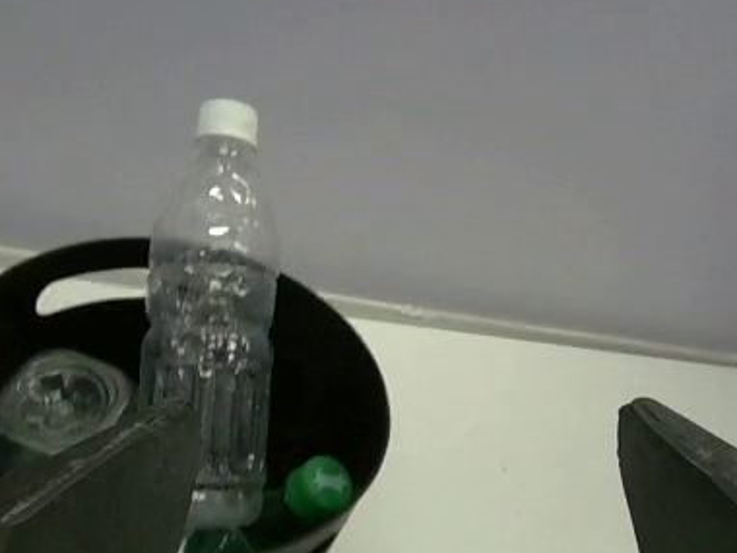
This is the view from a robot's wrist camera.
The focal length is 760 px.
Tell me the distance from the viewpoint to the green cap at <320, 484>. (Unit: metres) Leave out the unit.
0.367
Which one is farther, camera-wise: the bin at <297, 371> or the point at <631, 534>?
point at <631, 534>
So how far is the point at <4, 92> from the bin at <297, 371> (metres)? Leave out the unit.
0.400
